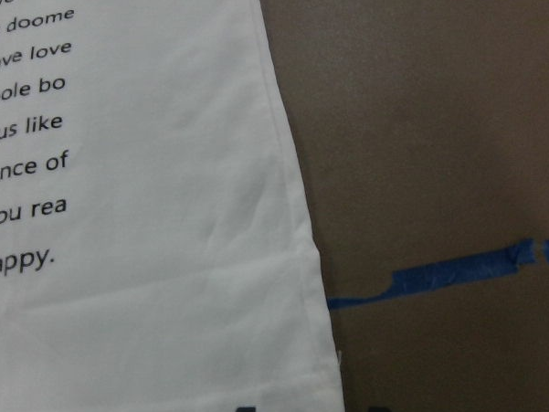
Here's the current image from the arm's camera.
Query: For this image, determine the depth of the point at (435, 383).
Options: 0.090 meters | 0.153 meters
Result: 0.153 meters
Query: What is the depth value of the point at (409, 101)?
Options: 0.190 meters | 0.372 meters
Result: 0.190 meters
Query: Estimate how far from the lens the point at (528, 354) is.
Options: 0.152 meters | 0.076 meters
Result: 0.152 meters
